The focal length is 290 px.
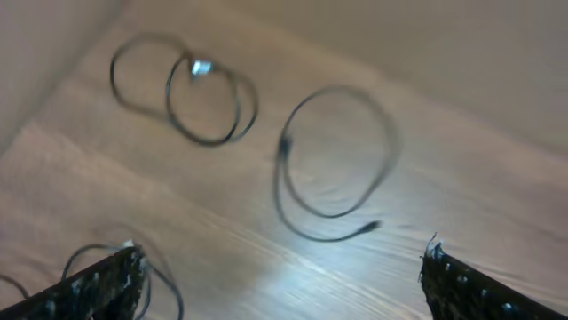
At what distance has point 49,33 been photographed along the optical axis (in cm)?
46.6

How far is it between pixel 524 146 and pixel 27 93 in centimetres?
89.6

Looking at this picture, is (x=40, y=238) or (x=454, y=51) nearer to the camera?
(x=40, y=238)

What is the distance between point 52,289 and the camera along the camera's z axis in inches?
2.47

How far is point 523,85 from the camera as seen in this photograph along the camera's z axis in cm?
47.5

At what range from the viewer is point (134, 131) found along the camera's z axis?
489 mm

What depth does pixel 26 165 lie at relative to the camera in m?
0.45

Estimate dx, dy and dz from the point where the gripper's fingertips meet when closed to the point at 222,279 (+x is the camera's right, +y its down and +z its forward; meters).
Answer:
(-0.094, 0.144, 0.336)

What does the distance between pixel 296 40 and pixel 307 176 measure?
0.909ft

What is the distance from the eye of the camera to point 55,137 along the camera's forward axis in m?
0.47

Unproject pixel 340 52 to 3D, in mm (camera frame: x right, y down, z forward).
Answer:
(107, -210, 561)

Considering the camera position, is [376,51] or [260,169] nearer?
[260,169]

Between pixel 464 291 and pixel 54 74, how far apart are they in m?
0.65

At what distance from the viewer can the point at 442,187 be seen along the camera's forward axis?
51.1 centimetres

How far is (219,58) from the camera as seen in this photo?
0.55 meters

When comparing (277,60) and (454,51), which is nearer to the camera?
(454,51)

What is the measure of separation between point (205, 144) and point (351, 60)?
1.053ft

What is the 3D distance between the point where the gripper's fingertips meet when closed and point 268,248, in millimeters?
372

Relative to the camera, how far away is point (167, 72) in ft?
1.73

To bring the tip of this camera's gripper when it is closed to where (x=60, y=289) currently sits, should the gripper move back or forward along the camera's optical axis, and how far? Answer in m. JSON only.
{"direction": "back", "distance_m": 0.032}

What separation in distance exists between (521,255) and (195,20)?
2.406ft

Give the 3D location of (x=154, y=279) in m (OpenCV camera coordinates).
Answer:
(-0.192, 0.175, 0.422)

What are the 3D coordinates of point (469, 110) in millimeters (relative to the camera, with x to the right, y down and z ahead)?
(352, -96, 547)

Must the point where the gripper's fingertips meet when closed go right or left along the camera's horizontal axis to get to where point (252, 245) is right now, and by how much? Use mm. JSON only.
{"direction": "left", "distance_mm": 50}

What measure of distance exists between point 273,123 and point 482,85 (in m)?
0.37

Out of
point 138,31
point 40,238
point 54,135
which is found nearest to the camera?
point 40,238

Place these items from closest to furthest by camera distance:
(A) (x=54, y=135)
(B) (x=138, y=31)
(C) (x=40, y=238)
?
1. (C) (x=40, y=238)
2. (A) (x=54, y=135)
3. (B) (x=138, y=31)
